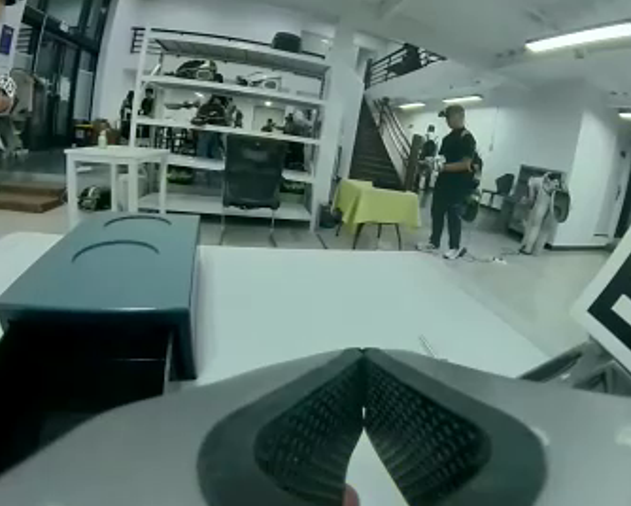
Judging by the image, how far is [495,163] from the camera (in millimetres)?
4614

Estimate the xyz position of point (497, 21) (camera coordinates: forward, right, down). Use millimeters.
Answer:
(2302, 2123, -2772)

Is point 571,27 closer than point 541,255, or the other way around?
point 571,27

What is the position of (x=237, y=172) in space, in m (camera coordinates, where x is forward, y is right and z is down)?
(2.296, -0.659, -0.649)

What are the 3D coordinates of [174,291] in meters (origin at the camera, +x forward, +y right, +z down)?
(0.223, -0.112, 0.032)

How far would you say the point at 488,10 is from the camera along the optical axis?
214.5 centimetres

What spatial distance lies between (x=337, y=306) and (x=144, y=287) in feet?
0.738

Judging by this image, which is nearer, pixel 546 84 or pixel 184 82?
pixel 184 82

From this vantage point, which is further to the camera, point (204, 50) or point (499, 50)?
point (499, 50)

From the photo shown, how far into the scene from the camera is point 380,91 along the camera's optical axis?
18.373ft

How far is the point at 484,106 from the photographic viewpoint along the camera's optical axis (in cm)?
463.0

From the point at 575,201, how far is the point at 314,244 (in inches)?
174.11

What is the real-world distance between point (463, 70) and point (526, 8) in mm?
2709

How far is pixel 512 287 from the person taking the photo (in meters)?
2.425

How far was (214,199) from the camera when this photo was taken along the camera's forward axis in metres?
3.249

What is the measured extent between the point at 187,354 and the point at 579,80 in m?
5.725

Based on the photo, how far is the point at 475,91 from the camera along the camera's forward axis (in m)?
4.548

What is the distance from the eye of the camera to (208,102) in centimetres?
272.7

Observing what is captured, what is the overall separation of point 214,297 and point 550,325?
2535 mm

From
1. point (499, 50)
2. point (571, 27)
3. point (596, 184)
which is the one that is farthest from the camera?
point (596, 184)

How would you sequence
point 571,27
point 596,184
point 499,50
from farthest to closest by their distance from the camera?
point 596,184, point 499,50, point 571,27

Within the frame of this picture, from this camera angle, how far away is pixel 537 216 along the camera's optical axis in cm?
330.7

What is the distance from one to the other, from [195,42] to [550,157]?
17.546 feet
